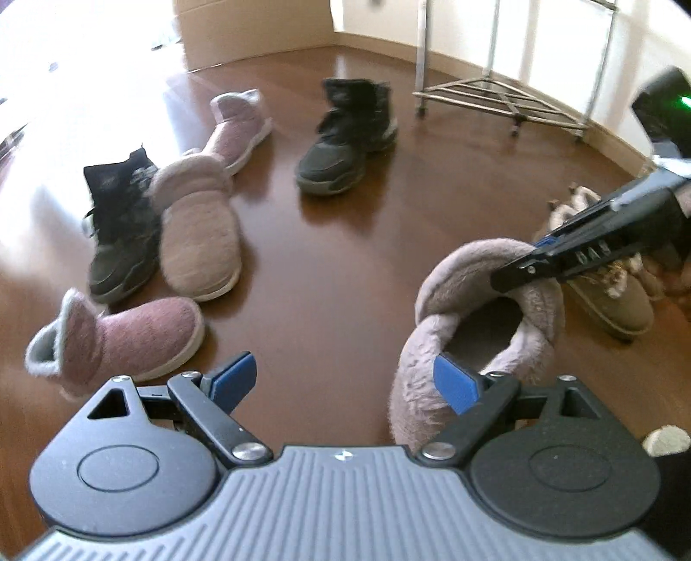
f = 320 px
Q1. How far into the scene is the cardboard box at (255, 30), counting from the camera?
A. 46.3 in
B. 23.6 in
C. 12.0 in
D. 6.1 in
A1. A. 46.3 in

Q2. How far off is the metal shoe rack at (505, 94) from whoever took this picture?
A. 28.8 in
B. 109.3 in
C. 56.1 in
A2. A. 28.8 in

Q3. what is distance of the matching beige boot at (201, 241) to the camera
A. 8.1 in
B. 15.0 in
A3. B. 15.0 in

Q4. Compared with the spot at (596, 284), is the spot at (239, 222) farther from the camera?
A. No
B. Yes
A4. B. Yes

Q5. Measure how much further back the spot at (392, 27) is relative to the olive fur-lined shoe at (614, 297).
A. 15.7 in
B. 28.3 in
A5. B. 28.3 in

